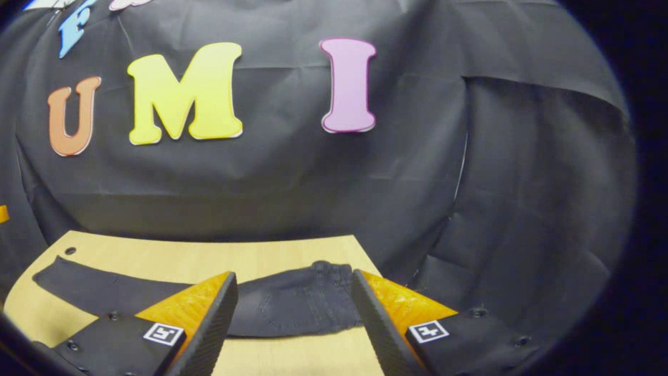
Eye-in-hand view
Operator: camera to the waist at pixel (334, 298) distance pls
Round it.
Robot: The camera is 0.46 m from the waist at pixel (334, 298).
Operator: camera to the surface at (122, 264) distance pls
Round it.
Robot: The camera is 0.42 m from the surface at (122, 264).
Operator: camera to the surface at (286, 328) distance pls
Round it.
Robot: The camera is 0.37 m from the surface at (286, 328).
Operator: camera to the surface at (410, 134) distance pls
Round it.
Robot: The camera is 0.71 m from the surface at (410, 134).
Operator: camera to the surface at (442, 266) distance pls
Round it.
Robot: The camera is 0.88 m from the surface at (442, 266).
